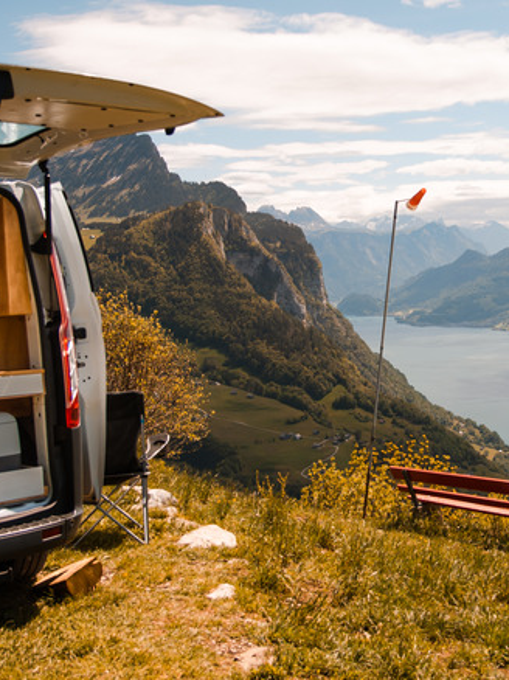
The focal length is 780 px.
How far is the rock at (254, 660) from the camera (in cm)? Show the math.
Edges: (237, 664), (271, 650)
Actual span ≈ 18.2 cm
Span in the image = √((271 - 237)² + (664 - 650)²) = 37 px
Distance = focal length · actual span / span in the image = 780 · 18.2 / 37 = 383.7 cm
